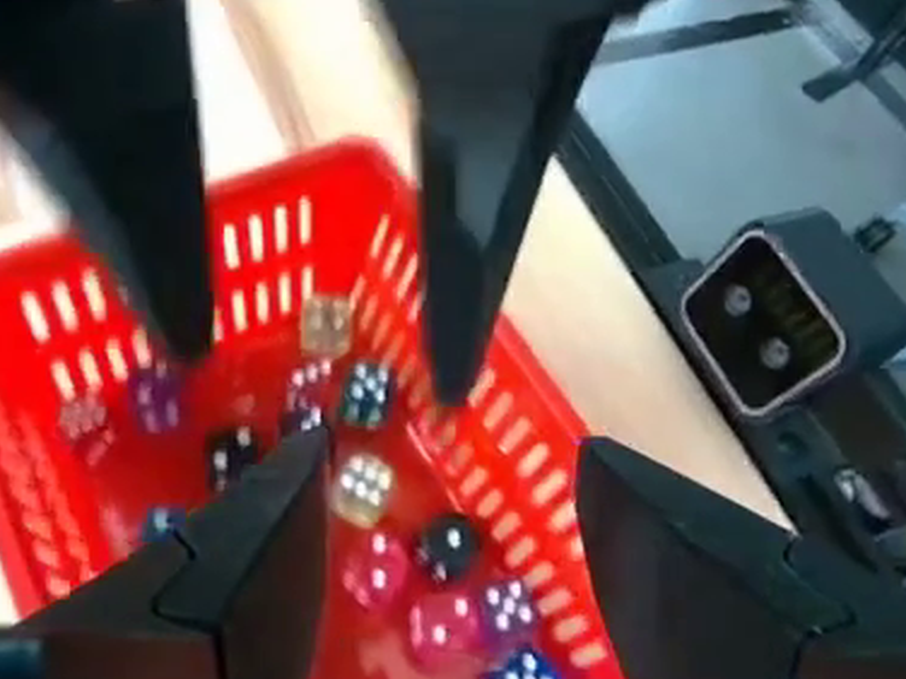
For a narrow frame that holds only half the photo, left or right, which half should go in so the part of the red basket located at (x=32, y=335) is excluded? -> Right.
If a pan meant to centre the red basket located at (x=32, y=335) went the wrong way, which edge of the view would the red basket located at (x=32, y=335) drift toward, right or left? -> Left.
